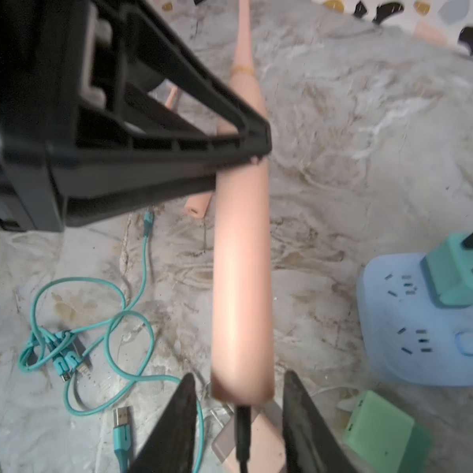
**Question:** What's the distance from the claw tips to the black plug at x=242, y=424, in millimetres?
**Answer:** 15

